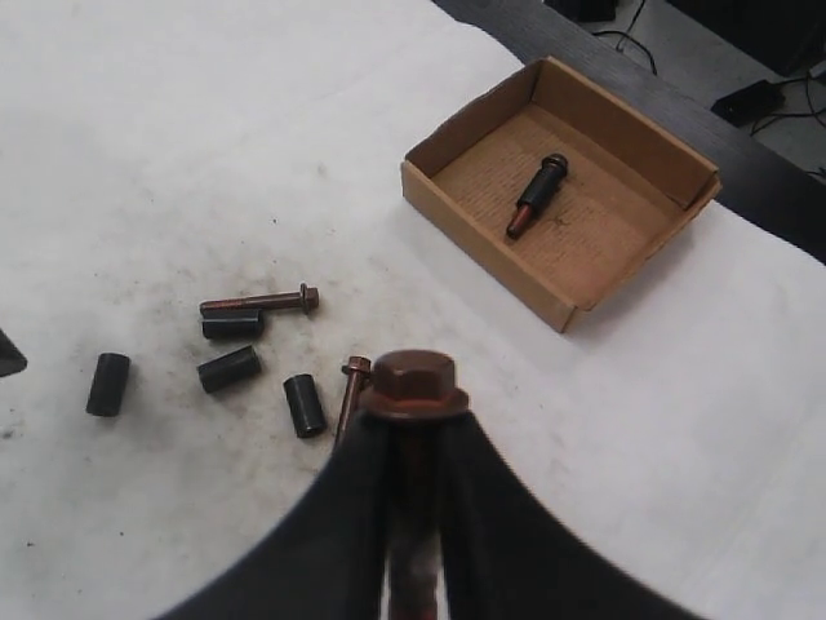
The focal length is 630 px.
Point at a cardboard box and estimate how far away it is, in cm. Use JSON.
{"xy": [484, 246], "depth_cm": 41.2}
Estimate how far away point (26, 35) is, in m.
0.525
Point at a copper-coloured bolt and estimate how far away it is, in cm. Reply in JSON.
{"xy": [413, 385], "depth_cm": 11.1}
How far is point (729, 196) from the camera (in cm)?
47.2
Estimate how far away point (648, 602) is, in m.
0.062
